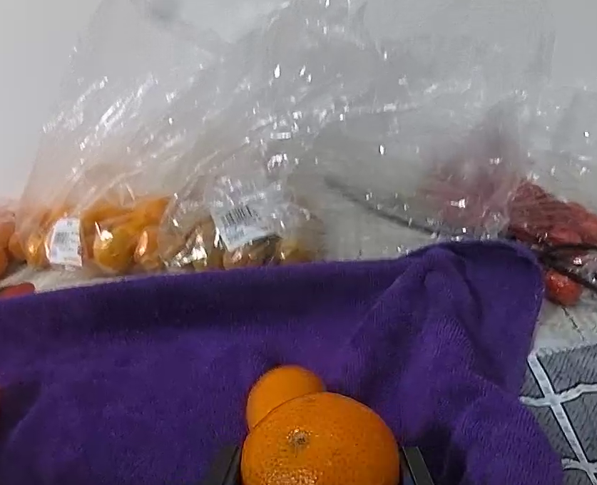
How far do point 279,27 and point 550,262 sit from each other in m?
0.238

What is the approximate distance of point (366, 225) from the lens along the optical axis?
274 mm

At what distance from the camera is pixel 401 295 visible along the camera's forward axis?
0.193 metres

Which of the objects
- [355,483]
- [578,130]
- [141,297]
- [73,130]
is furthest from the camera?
[73,130]

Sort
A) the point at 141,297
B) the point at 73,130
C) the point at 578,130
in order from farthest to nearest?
the point at 73,130
the point at 578,130
the point at 141,297

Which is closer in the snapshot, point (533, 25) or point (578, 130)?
point (533, 25)

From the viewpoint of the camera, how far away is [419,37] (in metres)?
0.196

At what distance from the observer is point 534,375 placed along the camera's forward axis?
17.6 centimetres

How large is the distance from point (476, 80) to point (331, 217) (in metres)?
0.125

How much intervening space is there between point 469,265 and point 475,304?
25mm

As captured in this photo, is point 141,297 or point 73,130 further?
point 73,130

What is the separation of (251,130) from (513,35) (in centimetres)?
17.0

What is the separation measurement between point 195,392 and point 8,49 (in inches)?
15.91

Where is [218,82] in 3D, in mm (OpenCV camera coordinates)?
(-59, -122, 312)

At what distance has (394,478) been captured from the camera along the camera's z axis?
9.2cm

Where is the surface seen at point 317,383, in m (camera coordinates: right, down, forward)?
(0.007, 0.052, 0.156)

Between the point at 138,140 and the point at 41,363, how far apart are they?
0.598 ft

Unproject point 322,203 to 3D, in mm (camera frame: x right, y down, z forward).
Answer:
(14, -24, 271)

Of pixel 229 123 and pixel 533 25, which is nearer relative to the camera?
pixel 533 25

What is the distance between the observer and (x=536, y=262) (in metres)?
0.200

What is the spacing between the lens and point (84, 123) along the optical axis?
1.068 feet

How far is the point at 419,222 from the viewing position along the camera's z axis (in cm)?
25.8

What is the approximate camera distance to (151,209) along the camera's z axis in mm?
328
